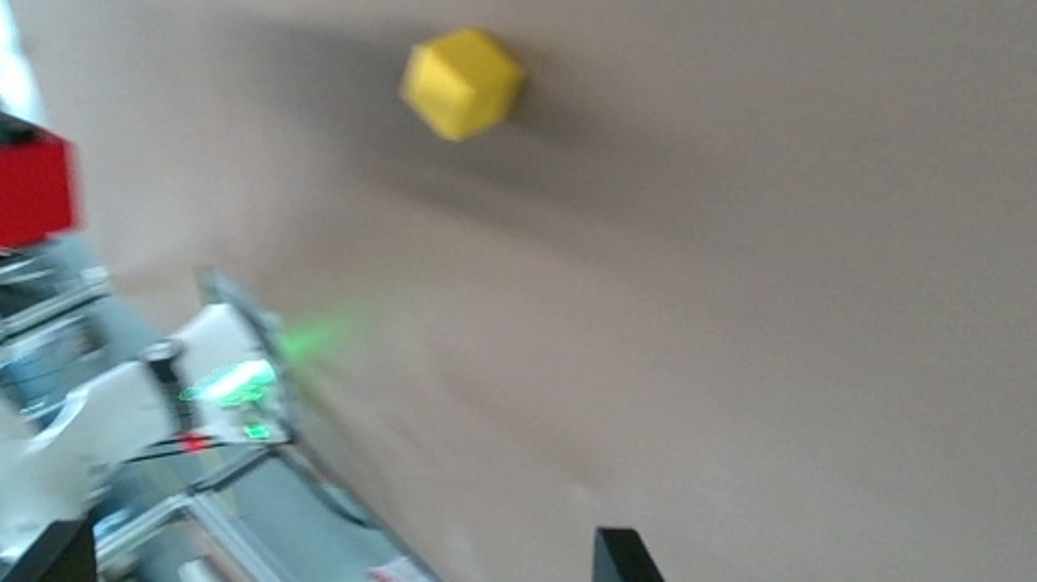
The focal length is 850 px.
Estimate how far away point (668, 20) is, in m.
0.465
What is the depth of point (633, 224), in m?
0.545
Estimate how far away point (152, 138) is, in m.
1.155
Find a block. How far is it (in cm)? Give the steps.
Location: (460, 86)
Endpoints: (422, 44), (500, 121)
Size in the image = sqrt((500 - 422)**2 + (121 - 44)**2) = 110 px
Actual size ~ 7.5 cm
Depth = focal length * actual size / size in the image = 850 * 7.5 / 110 = 58.0 cm
